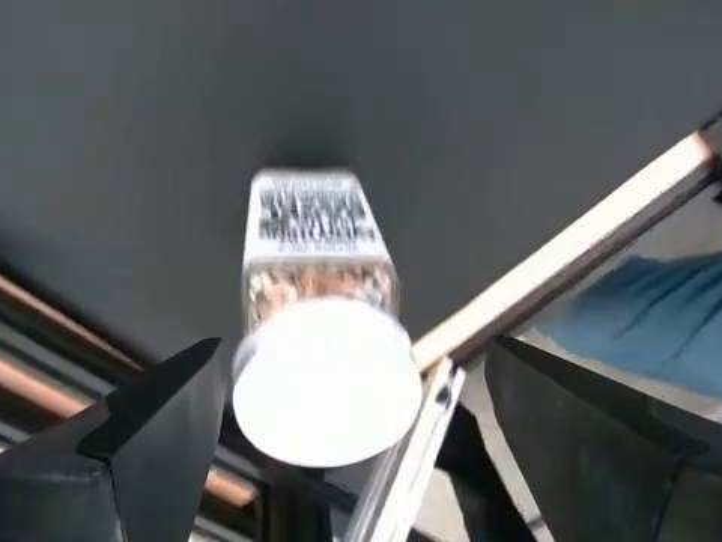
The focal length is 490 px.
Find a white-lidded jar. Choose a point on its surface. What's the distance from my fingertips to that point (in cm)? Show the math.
Where the fingertips would meet: pixel (349, 362), depth ≈ 11.0 cm
White-lidded jar: pixel (325, 371), depth ≈ 11.3 cm
Forward = object depth - fingertip depth = 11.3 - 11.0 = 0.3 cm
Right of the fingertips ≈ -0.5 cm
Down from the fingertips ≈ 0.3 cm
Total distance = sqrt(forward^2 + right^2 + down^2) = sqrt(0.3^2 + (-0.5)^2 + 0.3^2) = 0.7 cm
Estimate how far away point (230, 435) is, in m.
0.25
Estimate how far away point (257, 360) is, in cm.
11.1
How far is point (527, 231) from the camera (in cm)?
21.5
